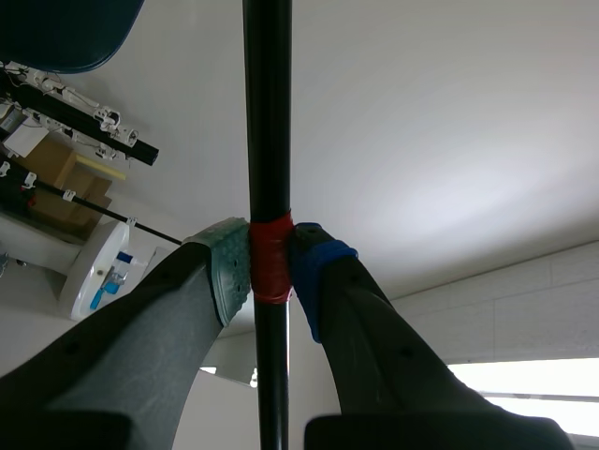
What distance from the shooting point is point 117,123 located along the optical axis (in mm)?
1494

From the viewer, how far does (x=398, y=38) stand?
1046 mm

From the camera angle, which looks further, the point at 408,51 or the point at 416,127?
the point at 416,127

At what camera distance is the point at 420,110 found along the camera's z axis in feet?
4.041

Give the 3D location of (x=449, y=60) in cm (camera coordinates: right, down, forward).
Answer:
(42.2, -47.4, 106.0)

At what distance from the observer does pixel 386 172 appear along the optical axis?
1536 millimetres

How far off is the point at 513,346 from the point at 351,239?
3.048 feet

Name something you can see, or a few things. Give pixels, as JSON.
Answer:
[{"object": "red-taped band", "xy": [270, 253]}]

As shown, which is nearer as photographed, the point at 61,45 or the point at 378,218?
the point at 61,45

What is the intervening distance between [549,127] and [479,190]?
1.213 ft

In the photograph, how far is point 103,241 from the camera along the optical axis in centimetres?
184.1

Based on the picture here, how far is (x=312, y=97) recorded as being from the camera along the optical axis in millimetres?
1306

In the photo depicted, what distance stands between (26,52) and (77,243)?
2.029 meters

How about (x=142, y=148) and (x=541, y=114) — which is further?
(x=142, y=148)

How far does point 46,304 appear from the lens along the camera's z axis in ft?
6.633

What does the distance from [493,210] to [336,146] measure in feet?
2.384

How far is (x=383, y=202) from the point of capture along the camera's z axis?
170.9 cm

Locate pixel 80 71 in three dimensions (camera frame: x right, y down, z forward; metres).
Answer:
(-0.267, -0.180, 0.430)
